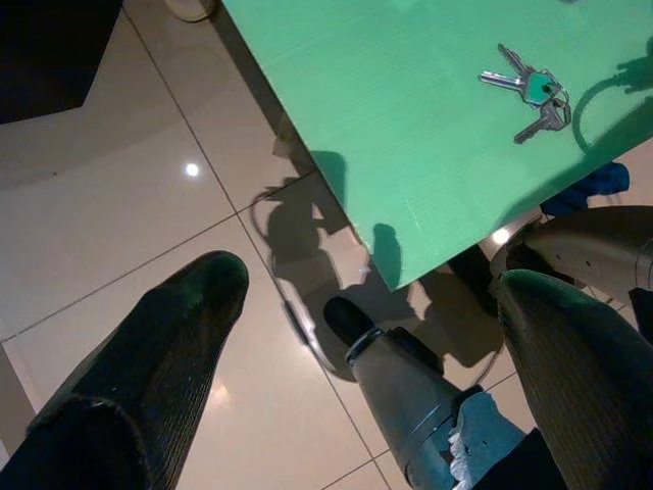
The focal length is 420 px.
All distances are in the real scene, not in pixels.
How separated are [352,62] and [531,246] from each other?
338 mm

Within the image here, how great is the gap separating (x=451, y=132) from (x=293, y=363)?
0.566m

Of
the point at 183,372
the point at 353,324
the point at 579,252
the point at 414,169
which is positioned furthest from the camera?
the point at 353,324

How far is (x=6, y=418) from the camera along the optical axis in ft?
2.147

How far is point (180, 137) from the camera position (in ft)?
2.518

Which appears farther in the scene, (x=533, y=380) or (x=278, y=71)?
(x=278, y=71)

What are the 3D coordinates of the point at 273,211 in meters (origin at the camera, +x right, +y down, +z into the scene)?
(-0.107, -0.062, 0.763)

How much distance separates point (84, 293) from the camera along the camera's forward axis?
0.739 m

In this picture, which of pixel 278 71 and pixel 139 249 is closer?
pixel 278 71

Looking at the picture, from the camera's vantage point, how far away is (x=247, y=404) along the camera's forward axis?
2.404 feet

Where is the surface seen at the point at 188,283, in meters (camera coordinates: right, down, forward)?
(-0.028, 0.007, 0.081)

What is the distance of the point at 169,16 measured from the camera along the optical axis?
78.8 centimetres

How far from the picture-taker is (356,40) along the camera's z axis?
275 millimetres

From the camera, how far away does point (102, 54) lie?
2.545 feet

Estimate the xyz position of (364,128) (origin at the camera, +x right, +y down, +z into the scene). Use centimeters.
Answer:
(2.1, -7.8, 27.5)

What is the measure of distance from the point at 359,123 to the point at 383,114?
0.016m

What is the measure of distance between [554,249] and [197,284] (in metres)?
0.447

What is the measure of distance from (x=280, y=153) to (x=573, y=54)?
22.08 inches

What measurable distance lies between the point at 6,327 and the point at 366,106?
2.575ft

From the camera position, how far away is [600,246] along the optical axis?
1.184 feet

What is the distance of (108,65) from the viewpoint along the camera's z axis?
2.539 ft

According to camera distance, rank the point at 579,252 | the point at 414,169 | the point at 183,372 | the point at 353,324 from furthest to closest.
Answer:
the point at 353,324, the point at 579,252, the point at 414,169, the point at 183,372
